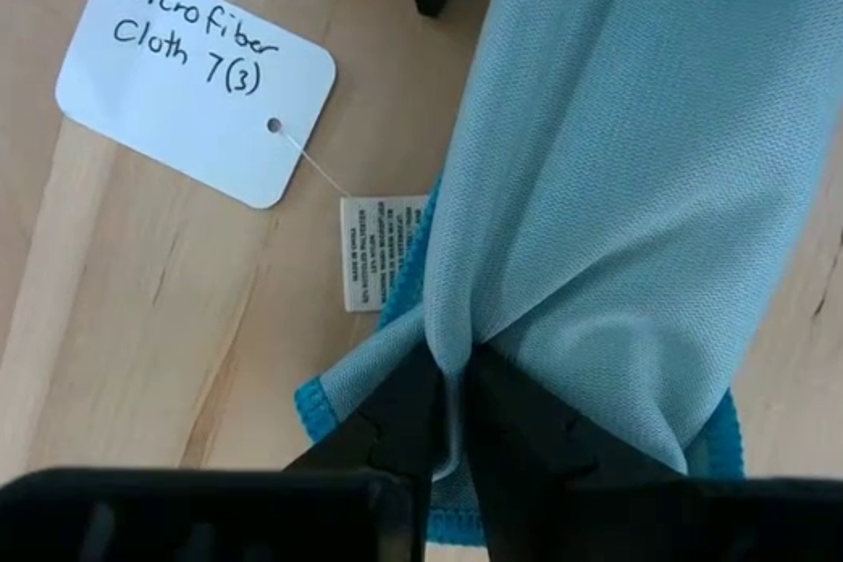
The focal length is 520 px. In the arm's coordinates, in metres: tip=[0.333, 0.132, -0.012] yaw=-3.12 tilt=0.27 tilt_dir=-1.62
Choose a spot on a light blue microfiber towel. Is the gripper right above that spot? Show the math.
Light blue microfiber towel: at (624, 191)
Spot straight below the gripper: (450, 367)
Error right in the image ≈ 0.030 m
Error up in the image ≈ 0.035 m
Image right, in the arm's axes = (cos(yaw), sin(yaw)) = (cos(-3.12), sin(-3.12)) = (-1.000, -0.022)
Image up, in the arm's axes = (-sin(yaw), cos(yaw)) = (0.022, -1.000)
Move = error right * image right + error up * image up = 0.030 * (-1.000, -0.022) + 0.035 * (0.022, -1.000) = (-0.029, -0.036) m
Target = tip + move = (0.333, 0.132) + (-0.029, -0.036) = (0.304, 0.096) m
Distance to move = sqrt((-0.029)^2 + (-0.036)^2) = 0.046 m
Lined up (within 0.02 m)? 0.046 >= 0.02, so no
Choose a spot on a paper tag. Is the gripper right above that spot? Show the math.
Paper tag: at (196, 86)
Spot straight below the gripper: (450, 367)
Error right in the image ≈ -0.048 m
Error up in the image ≈ 0.056 m
Image right, in the arm's axes = (cos(yaw), sin(yaw)) = (cos(-3.12), sin(-3.12)) = (-1.000, -0.022)
Image up, in the arm's axes = (-sin(yaw), cos(yaw)) = (0.022, -1.000)
Move = error right * image right + error up * image up = -0.048 * (-1.000, -0.022) + 0.056 * (0.022, -1.000) = (0.049, -0.055) m
Target = tip + move = (0.333, 0.132) + (0.049, -0.055) = (0.382, 0.077) m
Distance to move = sqrt(0.049^2 + (-0.055)^2) = 0.074 m
Lined up (within 0.02 m)? 0.074 >= 0.02, so no
